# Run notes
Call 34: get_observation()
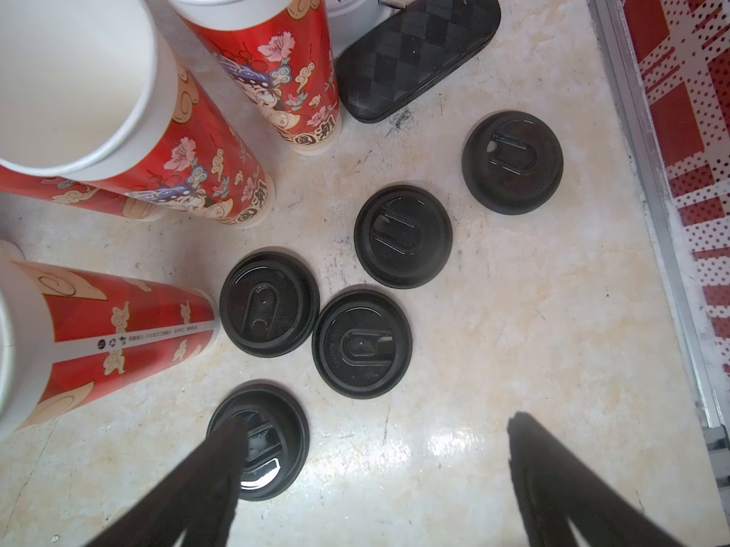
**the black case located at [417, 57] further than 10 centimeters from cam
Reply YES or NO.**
YES

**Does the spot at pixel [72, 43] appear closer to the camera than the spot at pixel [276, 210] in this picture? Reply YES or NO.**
YES

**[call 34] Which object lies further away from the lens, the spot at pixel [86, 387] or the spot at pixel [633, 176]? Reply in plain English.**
Given the spot at pixel [86, 387] and the spot at pixel [633, 176], the farther one from the lens is the spot at pixel [633, 176].

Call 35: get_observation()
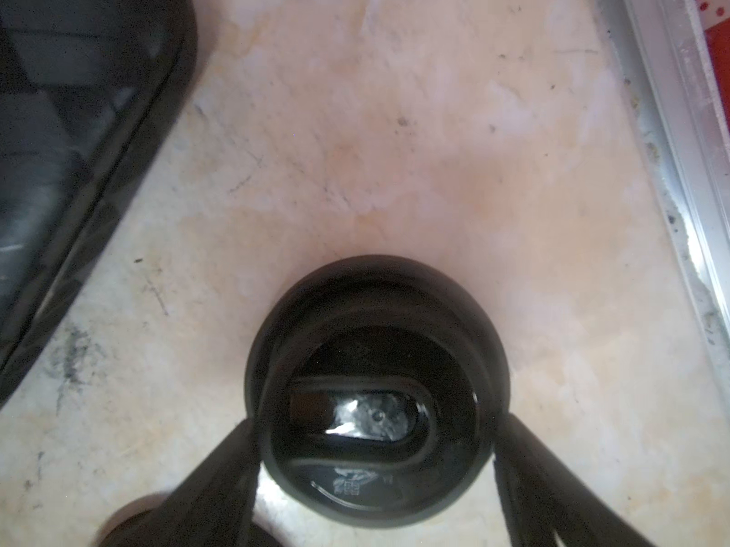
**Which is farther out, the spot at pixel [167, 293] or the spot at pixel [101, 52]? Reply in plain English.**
Comparing how far the spot at pixel [167, 293] and the spot at pixel [101, 52] are from the camera, the farther is the spot at pixel [167, 293].

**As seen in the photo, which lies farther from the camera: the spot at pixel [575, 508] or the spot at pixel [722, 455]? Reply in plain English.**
Of the spot at pixel [575, 508] and the spot at pixel [722, 455], the more distant from the viewpoint is the spot at pixel [722, 455].

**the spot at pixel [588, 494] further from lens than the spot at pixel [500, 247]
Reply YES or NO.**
NO

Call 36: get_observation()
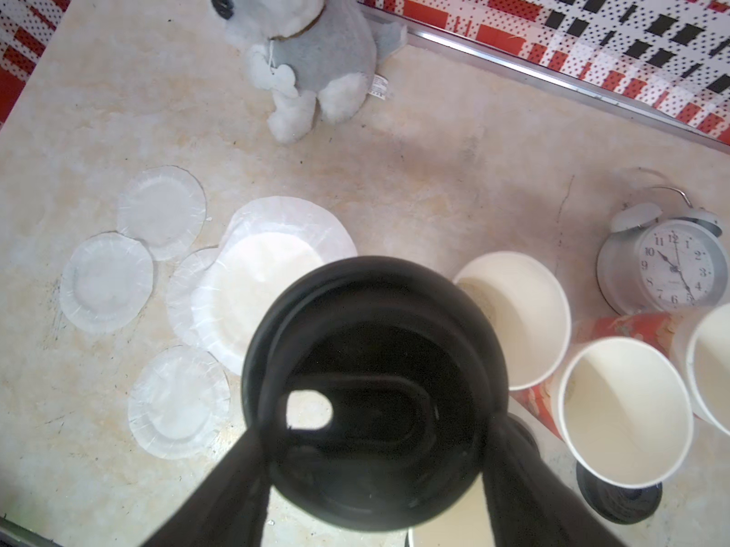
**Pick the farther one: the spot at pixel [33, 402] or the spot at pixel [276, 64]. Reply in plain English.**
Of the spot at pixel [33, 402] and the spot at pixel [276, 64], the one sitting further away is the spot at pixel [33, 402].

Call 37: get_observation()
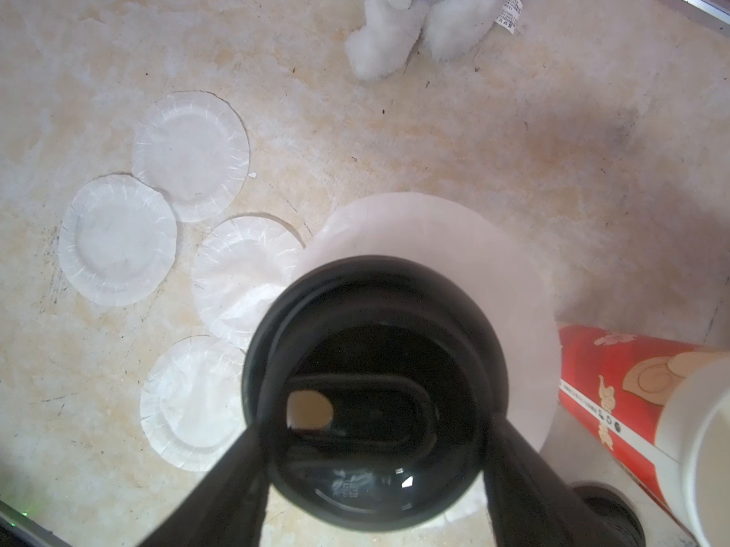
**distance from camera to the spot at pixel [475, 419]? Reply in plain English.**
Relative to the camera, the spot at pixel [475, 419] sits at a depth of 8.9 centimeters.

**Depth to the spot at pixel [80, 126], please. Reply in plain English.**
The distance from the camera to the spot at pixel [80, 126] comes out to 31.3 centimeters.

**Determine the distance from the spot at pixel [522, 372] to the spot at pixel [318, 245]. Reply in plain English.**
Straight-line distance, the spot at pixel [522, 372] to the spot at pixel [318, 245]: 9.1 centimeters.

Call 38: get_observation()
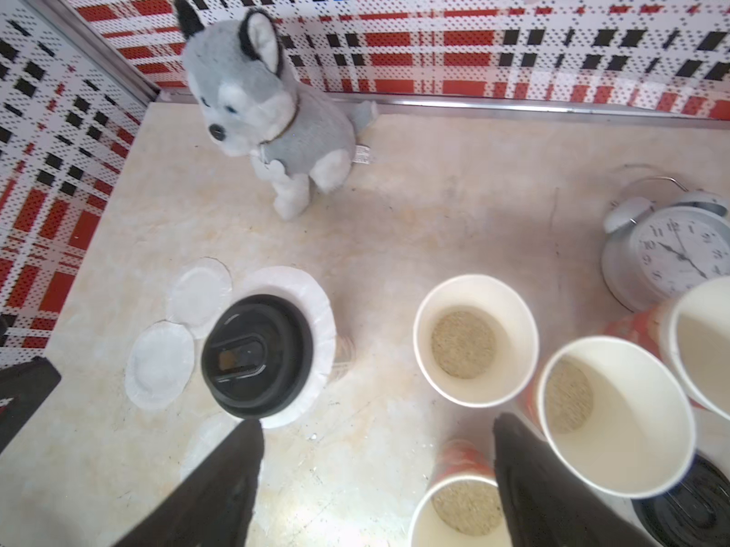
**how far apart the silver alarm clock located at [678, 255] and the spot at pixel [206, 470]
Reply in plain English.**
The segment joining the silver alarm clock located at [678, 255] and the spot at pixel [206, 470] has a length of 43.7 centimeters.

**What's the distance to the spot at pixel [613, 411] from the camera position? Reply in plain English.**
From the lens, the spot at pixel [613, 411] is about 24.8 centimeters away.

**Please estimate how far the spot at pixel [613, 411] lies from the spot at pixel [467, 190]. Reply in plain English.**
Going straight from the spot at pixel [613, 411] to the spot at pixel [467, 190] covers 28.8 centimeters.

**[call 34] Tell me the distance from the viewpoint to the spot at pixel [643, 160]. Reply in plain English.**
From the lens, the spot at pixel [643, 160] is about 29.2 centimeters away.

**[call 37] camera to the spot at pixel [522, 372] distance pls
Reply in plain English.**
The spot at pixel [522, 372] has a depth from the camera of 11.5 centimeters.

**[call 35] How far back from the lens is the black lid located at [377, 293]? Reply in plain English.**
The black lid located at [377, 293] sits 9.0 centimeters from the camera.

